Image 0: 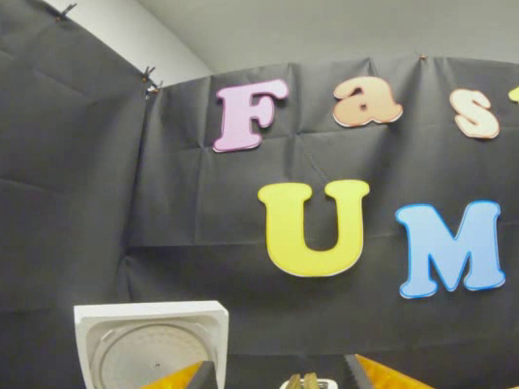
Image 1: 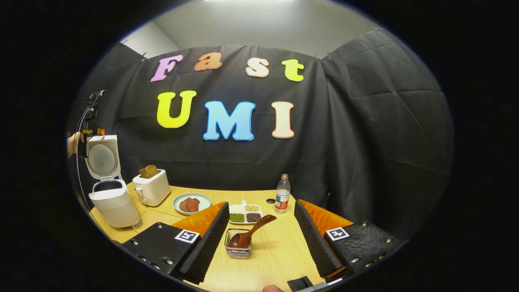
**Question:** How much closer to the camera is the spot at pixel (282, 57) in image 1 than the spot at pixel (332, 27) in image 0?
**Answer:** 142.4 centimetres.

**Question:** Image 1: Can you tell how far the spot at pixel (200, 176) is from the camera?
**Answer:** 84.5 centimetres.

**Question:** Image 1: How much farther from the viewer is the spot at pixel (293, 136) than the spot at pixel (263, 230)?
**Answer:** 51.5 centimetres.

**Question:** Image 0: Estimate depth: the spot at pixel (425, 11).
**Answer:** 180.6 centimetres.

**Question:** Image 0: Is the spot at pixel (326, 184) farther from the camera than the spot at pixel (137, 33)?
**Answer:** Nope.

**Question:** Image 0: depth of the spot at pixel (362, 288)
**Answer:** 86.3 centimetres.

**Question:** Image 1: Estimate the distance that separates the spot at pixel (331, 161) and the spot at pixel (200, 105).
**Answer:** 101.0 centimetres.

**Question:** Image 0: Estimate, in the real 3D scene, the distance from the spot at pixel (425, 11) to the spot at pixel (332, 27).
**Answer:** 85.2 centimetres.

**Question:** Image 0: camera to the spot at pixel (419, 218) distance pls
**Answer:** 88.2 centimetres.

